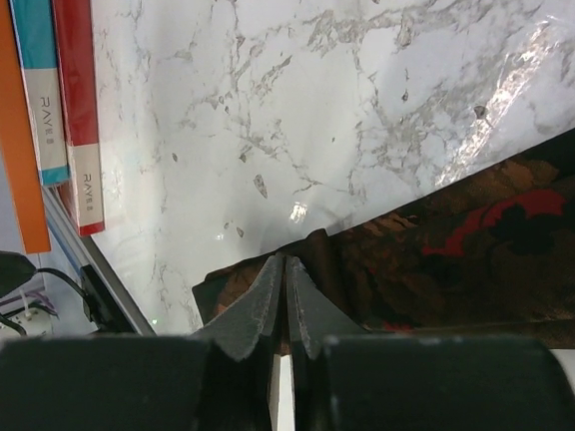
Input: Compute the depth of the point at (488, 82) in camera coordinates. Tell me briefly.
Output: Roughly 9.7 cm.
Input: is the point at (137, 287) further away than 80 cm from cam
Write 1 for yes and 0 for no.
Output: 0
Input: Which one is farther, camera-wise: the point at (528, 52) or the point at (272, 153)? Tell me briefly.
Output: the point at (272, 153)
